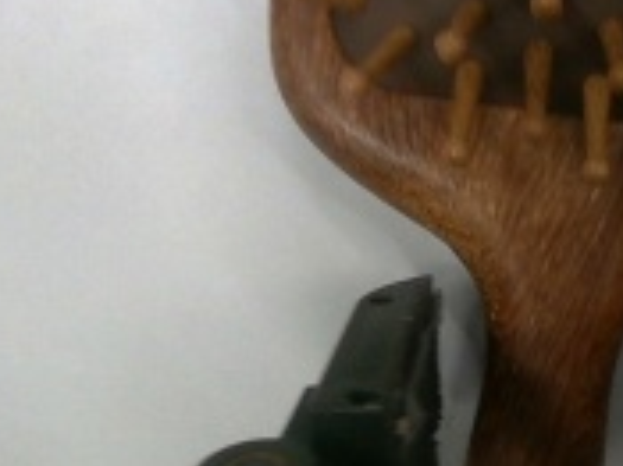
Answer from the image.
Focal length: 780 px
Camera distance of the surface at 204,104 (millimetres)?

about 118 millimeters

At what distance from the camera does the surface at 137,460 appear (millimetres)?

about 122 millimeters

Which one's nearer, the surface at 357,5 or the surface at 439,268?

the surface at 357,5

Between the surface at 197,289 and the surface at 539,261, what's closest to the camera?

the surface at 539,261

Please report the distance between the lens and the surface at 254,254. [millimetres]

about 117 millimeters

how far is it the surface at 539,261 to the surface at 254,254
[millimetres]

about 49 millimeters

